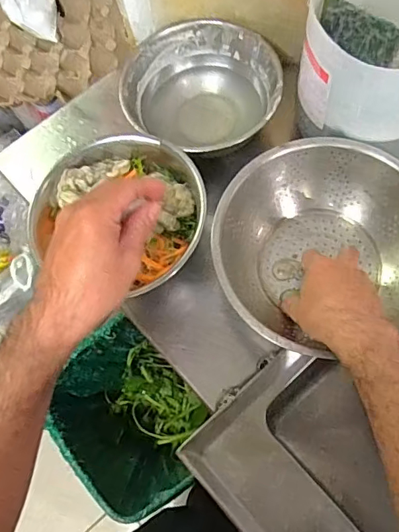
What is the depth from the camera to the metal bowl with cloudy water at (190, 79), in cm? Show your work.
Edge pixels: (118, 86), (283, 86)
Actual span across the line of sight ~ 18.7 cm
Apparent span = 283 - 118 = 165 px
Focal length ~ 480 px
Distance = focal length * actual span / apparent span = 480 * 18.7 / 165 = 54.4 cm
